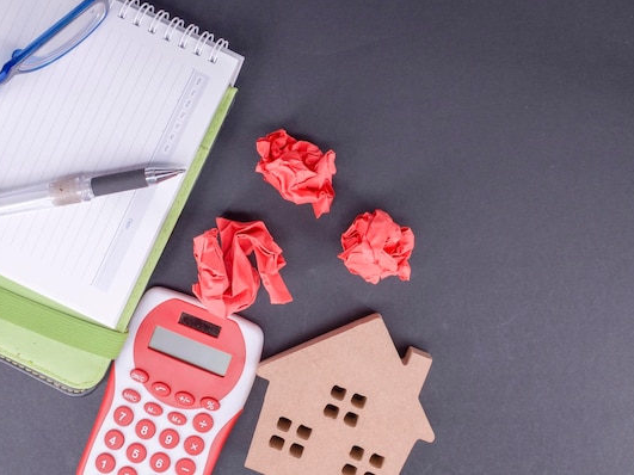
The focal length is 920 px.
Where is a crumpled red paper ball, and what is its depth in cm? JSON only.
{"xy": [237, 266], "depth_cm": 45.3}
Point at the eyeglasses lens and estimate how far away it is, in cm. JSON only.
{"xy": [66, 38], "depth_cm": 43.9}
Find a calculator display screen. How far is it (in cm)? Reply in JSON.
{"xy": [190, 351], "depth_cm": 46.4}
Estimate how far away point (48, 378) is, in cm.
46.3
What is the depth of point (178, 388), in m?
0.461
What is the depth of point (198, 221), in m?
0.466
